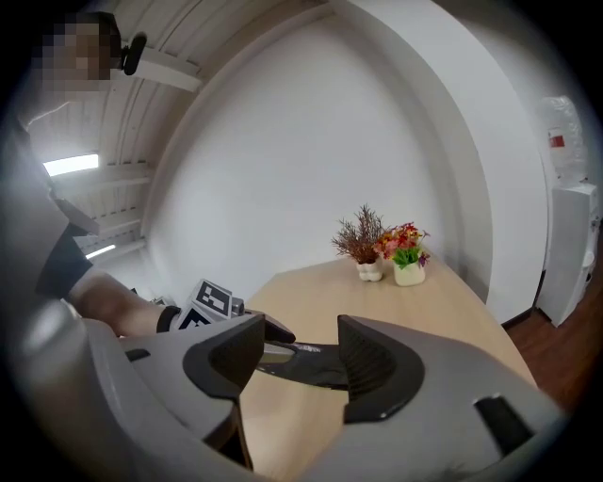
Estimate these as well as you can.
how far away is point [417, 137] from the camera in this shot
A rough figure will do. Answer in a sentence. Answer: It's 0.56m away.
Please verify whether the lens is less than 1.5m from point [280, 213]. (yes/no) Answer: yes
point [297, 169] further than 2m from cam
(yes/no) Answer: no
